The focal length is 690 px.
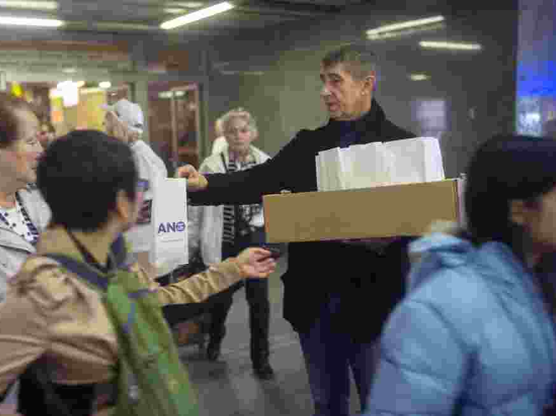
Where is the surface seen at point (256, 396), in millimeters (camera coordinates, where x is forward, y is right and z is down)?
(4877, -152, 1331)

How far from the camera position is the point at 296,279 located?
294 cm

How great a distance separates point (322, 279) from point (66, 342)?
1.47 metres

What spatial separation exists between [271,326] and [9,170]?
456 centimetres

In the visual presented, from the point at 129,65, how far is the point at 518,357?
1015cm

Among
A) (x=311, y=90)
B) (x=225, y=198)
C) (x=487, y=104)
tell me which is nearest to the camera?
(x=225, y=198)

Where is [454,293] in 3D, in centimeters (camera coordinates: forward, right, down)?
(147, 38, 18)

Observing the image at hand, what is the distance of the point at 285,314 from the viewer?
300 centimetres

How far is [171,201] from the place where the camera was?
2.83 meters

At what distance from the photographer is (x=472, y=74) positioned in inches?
319

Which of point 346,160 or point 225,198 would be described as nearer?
point 346,160

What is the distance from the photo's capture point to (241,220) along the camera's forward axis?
5669mm

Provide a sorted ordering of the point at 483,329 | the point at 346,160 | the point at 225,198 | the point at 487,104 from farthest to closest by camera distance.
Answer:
1. the point at 487,104
2. the point at 225,198
3. the point at 346,160
4. the point at 483,329

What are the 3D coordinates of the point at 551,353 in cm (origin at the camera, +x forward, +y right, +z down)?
(149, 59, 31)

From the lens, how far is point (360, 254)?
9.20 feet

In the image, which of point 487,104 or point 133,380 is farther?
point 487,104

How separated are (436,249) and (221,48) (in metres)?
10.4

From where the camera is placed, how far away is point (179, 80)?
37.3 feet

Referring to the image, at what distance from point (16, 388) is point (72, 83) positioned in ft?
29.7

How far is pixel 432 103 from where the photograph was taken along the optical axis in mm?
8681

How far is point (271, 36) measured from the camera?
1096 centimetres

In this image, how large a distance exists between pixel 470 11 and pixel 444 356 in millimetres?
7372

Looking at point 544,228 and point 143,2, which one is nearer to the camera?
point 544,228
